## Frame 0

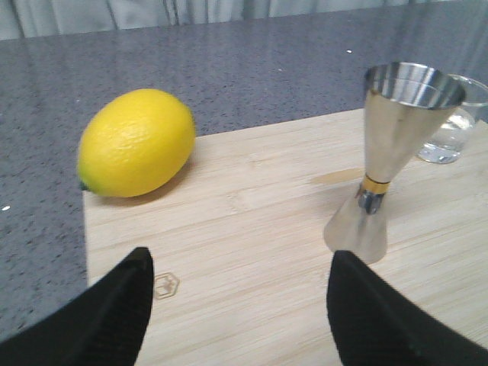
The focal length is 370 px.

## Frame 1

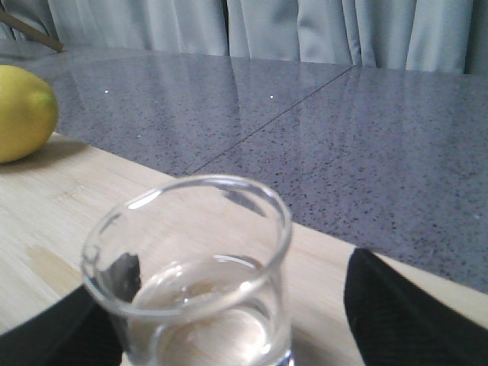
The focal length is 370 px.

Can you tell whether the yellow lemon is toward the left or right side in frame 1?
Left.
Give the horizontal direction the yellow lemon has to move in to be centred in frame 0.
Right.
